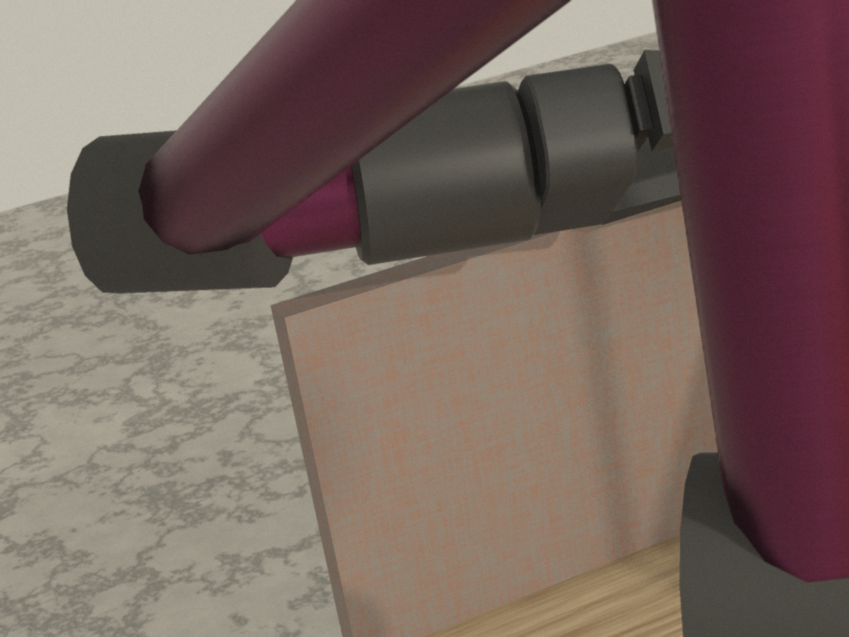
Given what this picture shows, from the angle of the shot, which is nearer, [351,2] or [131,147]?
[351,2]

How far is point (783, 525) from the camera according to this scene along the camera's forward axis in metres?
0.403

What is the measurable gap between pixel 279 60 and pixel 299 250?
7.17 inches

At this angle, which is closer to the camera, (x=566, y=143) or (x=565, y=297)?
(x=566, y=143)

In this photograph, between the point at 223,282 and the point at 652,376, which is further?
the point at 652,376

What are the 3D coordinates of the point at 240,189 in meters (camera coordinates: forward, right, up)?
(0.551, -0.065, 0.046)

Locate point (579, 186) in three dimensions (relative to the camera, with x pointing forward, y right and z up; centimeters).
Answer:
(63.8, 6.4, 5.4)

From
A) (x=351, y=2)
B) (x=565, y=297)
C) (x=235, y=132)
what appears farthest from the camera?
(x=565, y=297)

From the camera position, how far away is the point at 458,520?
2.529 ft

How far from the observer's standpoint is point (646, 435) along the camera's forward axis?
803mm

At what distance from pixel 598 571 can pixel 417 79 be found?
433 mm

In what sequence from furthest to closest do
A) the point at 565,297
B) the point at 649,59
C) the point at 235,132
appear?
the point at 565,297 → the point at 649,59 → the point at 235,132

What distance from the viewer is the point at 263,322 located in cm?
346.6

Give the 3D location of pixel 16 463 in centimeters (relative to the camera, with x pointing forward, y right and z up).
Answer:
(299.7, -78.8, -28.0)

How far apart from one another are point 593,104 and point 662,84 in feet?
0.097

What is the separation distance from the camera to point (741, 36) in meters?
0.325

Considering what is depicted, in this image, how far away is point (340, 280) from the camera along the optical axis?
362.8 centimetres

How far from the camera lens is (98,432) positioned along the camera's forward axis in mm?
3067

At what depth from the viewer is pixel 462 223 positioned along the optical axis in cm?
64.7

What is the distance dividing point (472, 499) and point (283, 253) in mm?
185

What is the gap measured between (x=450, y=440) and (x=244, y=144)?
270mm

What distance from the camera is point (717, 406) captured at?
1.308 feet

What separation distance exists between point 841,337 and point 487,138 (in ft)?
0.965
